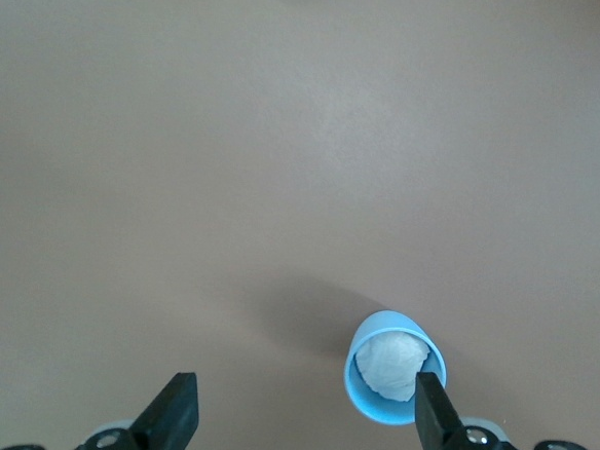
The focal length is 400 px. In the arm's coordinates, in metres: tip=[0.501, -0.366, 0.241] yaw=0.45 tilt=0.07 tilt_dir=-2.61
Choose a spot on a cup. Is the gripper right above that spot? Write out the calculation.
Cup: at (388, 412)
Going straight down, the gripper lands at: (338, 270)
Offset right in the picture: about 0.045 m
Offset up in the picture: about -0.102 m
Picture right, in the arm's axes = (cos(yaw), sin(yaw)) = (cos(0.45), sin(0.45)) = (0.900, 0.435)
Picture up, in the arm's axes = (-sin(yaw), cos(yaw)) = (-0.435, 0.900)
Move = offset right * picture right + offset up * picture up = 0.045 * (0.900, 0.435) + (-0.102) * (-0.435, 0.900) = (0.085, -0.072) m
Goal = tip + move = (0.501, -0.366) + (0.085, -0.072) = (0.586, -0.438) m
Length of the move = sqrt(0.085^2 + (-0.072)^2) = 0.111 m
Lined up (within 0.02 m)? 0.111 >= 0.02, so no
